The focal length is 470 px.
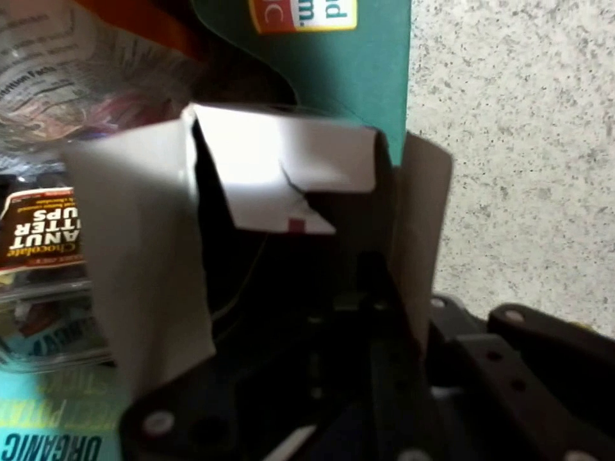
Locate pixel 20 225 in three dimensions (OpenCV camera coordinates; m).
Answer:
(-0.198, -0.003, 0.318)

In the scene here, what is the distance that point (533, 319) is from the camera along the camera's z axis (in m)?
0.120

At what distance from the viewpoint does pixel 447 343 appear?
10.7cm

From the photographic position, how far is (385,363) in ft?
0.314

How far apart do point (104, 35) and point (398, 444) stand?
248 millimetres

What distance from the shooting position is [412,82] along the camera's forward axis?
52.1cm

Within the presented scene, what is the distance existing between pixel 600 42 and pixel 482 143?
0.496ft

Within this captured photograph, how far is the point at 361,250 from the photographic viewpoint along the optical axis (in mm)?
168

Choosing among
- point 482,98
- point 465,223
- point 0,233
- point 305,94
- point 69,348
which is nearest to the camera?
point 305,94

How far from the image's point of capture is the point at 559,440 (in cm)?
7.4

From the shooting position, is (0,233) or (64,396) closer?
(0,233)

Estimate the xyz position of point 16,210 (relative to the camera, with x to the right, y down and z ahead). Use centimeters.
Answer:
(-20.6, -1.4, 32.8)

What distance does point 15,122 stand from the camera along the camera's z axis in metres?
0.279

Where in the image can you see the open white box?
[143,256]

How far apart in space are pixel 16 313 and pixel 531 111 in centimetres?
53.9

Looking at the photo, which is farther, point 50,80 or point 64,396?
point 64,396

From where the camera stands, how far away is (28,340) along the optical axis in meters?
0.339

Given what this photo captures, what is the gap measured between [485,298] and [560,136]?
0.220m
